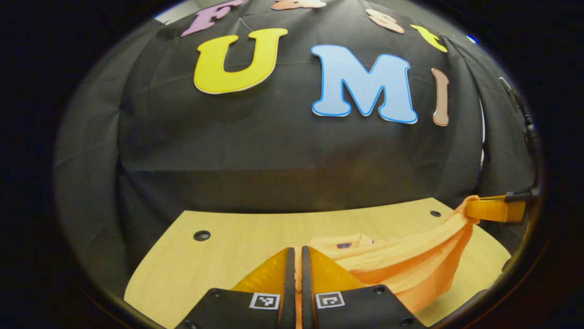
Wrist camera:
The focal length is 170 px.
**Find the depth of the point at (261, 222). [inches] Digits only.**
19.3

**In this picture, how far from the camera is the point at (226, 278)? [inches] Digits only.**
9.8

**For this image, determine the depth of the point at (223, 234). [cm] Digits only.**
41.1

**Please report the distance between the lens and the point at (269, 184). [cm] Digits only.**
53.4

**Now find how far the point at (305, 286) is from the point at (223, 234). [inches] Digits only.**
16.7

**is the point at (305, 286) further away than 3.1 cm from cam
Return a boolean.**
True

